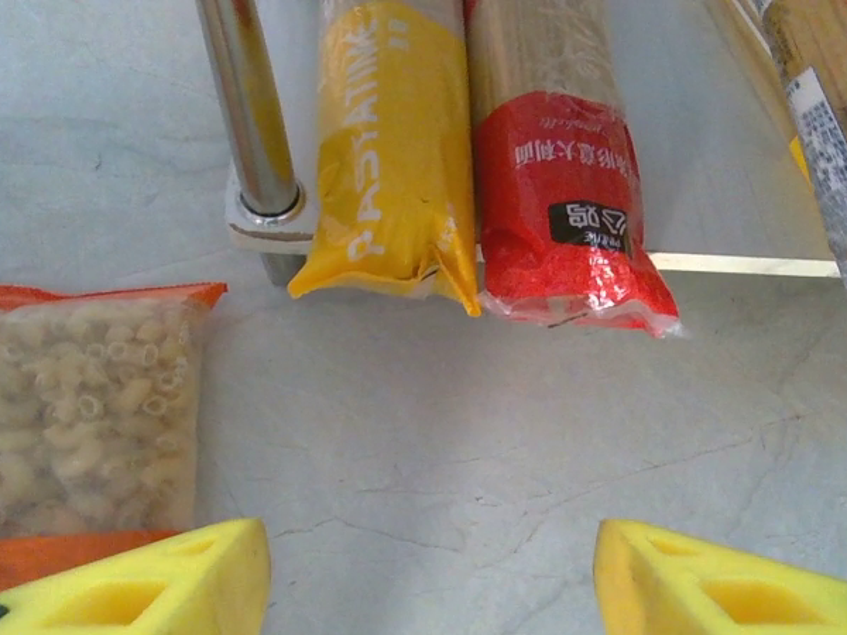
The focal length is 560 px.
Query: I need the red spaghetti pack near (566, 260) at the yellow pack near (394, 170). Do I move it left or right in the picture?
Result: left
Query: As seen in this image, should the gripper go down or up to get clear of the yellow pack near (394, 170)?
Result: down
